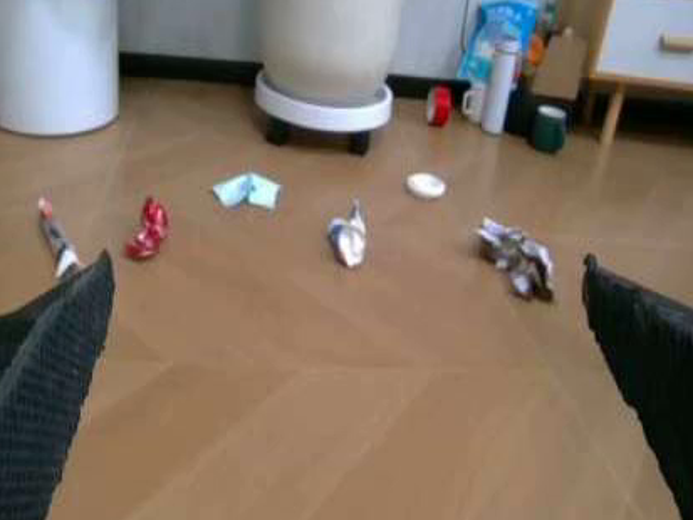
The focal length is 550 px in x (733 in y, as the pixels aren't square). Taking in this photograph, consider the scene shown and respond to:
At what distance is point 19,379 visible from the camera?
0.230 feet

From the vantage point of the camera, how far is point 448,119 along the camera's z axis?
6.141 ft

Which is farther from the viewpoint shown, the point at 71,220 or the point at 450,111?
the point at 450,111

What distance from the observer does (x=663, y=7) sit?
1.723 metres

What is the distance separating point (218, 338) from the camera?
2.783 ft

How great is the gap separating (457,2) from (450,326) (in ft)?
4.020

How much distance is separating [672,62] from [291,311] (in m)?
1.490

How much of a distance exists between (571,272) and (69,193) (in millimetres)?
1091

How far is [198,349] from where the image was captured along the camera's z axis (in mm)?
822

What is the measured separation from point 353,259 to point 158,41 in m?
1.145

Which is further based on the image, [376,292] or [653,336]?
[376,292]

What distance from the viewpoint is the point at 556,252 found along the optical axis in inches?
49.32

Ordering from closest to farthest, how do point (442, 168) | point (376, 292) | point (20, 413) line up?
point (20, 413) < point (376, 292) < point (442, 168)

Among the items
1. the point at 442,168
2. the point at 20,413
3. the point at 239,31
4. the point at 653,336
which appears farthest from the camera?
the point at 239,31

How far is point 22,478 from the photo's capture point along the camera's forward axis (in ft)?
0.235

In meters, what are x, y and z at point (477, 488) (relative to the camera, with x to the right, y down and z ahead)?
(0.167, 0.222, 0.712)

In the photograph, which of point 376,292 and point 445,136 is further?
point 445,136

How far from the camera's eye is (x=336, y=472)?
693mm

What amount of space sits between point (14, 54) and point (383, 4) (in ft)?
3.037

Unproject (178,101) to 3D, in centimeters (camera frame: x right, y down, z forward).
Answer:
(-53.6, -37.9, 166.5)

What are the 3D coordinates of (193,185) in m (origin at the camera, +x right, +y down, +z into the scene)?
(-0.364, -0.133, 1.246)

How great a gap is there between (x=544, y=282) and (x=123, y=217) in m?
0.852

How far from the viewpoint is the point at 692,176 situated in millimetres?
1753
